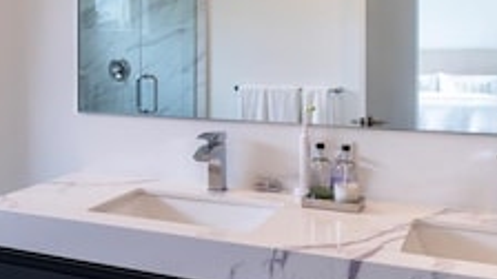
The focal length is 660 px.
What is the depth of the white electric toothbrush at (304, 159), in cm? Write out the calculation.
Edge pixels: (306, 106), (301, 200)
Actual span parallel to the image plane ≈ 26.1 cm
Span in pixels = √((306 − 301)² + (200 − 106)²) = 94 px
Distance = focal length × actual span / span in pixels = 660 × 26.1 / 94 = 183.3 cm
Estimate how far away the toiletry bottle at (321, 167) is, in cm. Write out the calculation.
Edge pixels: (319, 141), (320, 199)
Actual span parallel to the image plane ≈ 15.6 cm
Span in pixels = √((320 − 319)² + (199 − 141)²) = 58 px
Distance = focal length × actual span / span in pixels = 660 × 15.6 / 58 = 177.5 cm
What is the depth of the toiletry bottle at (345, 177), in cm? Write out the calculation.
Edge pixels: (342, 143), (349, 204)
Actual span parallel to the image plane ≈ 16.0 cm
Span in pixels = √((349 − 342)² + (204 − 143)²) = 61 px
Distance = focal length × actual span / span in pixels = 660 × 16.0 / 61 = 173.1 cm
